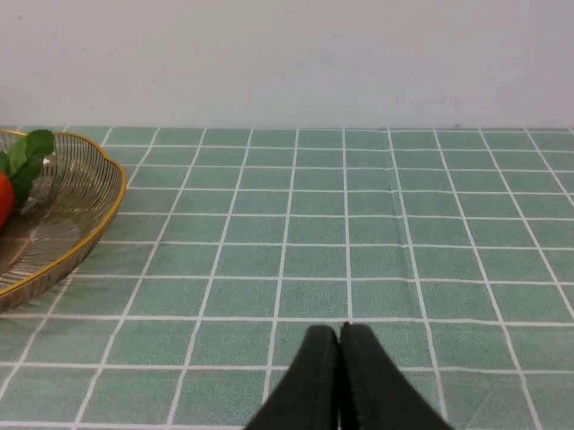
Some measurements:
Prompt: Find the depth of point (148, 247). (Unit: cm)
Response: 42 cm

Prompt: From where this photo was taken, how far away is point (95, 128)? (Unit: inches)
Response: 23 in

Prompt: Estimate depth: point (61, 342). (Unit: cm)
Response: 34 cm

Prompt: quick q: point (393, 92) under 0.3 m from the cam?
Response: no

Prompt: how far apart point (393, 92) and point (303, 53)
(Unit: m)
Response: 0.10 m

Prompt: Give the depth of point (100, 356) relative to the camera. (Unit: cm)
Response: 33 cm

